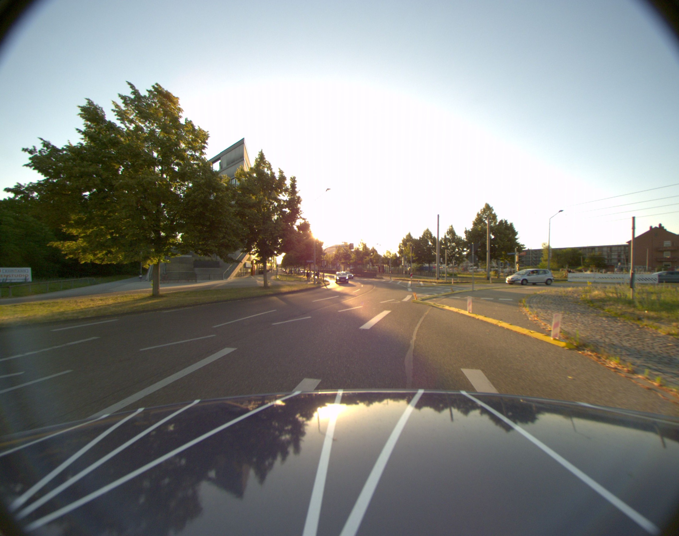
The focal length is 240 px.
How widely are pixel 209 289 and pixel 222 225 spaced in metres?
8.95

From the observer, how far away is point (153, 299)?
15.0 metres

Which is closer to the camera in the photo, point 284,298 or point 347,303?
point 347,303

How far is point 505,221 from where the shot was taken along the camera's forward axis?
4747 centimetres

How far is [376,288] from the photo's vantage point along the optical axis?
21.0m

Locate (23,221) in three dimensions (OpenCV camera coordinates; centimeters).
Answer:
(-4403, -683, 3309)

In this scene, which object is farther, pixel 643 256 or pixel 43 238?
pixel 643 256

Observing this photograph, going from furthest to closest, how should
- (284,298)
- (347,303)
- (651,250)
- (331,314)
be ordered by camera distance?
(651,250) → (284,298) → (347,303) → (331,314)

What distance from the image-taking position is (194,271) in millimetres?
38928

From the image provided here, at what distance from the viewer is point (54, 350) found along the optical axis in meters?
5.38

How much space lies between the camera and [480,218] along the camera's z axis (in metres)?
48.7

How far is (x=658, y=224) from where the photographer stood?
66.8m

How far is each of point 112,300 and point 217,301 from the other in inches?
306

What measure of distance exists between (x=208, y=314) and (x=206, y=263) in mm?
36419

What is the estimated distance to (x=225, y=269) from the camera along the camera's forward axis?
42.1 m

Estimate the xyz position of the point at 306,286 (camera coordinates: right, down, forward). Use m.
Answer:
(-3.48, 1.61, 24.01)

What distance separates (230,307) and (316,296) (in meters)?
5.82

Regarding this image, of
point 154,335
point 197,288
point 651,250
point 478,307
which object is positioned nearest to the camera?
point 154,335

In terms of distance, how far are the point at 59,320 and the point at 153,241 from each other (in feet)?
26.8

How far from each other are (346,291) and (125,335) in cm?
1432

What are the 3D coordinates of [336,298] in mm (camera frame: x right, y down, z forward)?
(-244, 1670, 14301)

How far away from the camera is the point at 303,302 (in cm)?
1258

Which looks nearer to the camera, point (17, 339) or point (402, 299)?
point (17, 339)
